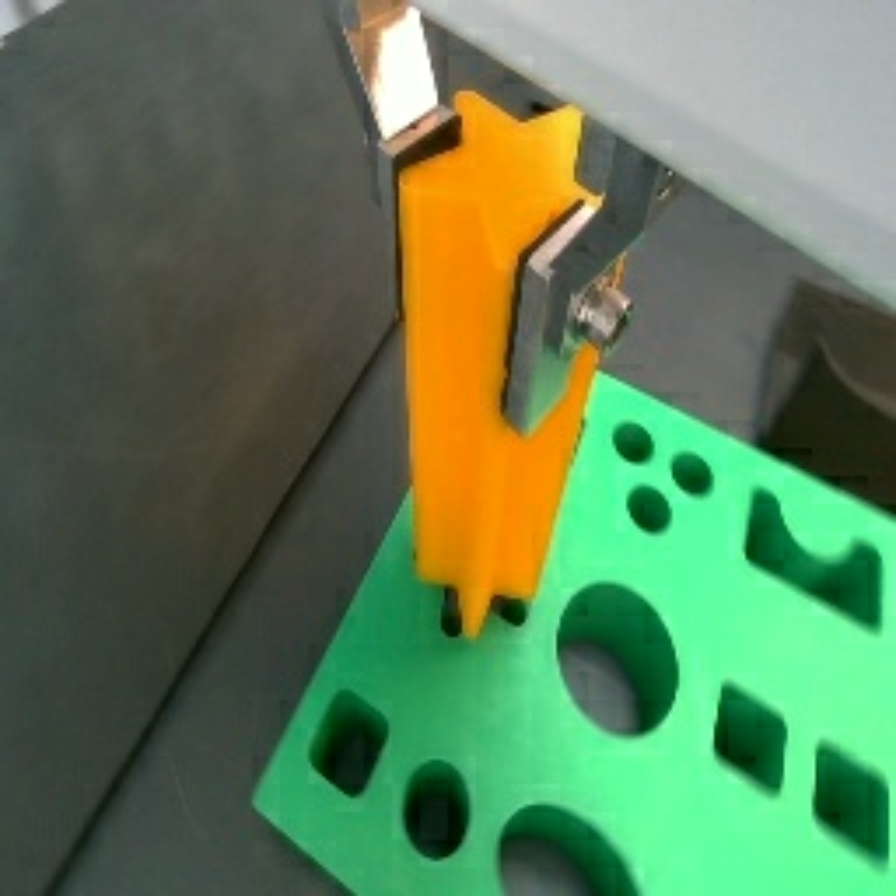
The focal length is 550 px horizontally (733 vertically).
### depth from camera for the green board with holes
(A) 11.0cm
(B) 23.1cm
B

